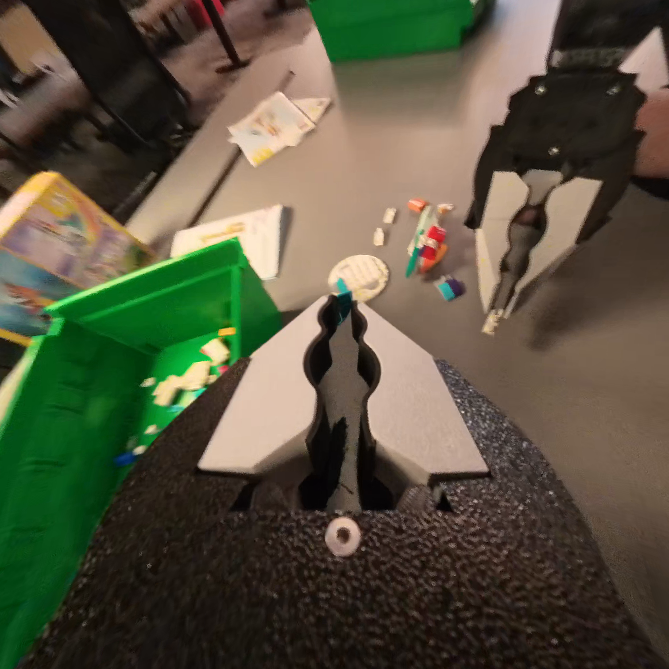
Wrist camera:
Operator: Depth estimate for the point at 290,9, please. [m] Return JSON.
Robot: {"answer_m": 3.389}
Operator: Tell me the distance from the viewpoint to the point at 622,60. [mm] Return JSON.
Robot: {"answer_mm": 165}
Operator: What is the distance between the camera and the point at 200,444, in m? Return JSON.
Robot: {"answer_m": 0.070}
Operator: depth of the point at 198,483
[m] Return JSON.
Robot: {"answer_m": 0.062}
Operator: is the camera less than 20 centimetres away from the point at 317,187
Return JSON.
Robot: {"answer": false}
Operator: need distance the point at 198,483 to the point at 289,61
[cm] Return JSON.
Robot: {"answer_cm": 89.4}
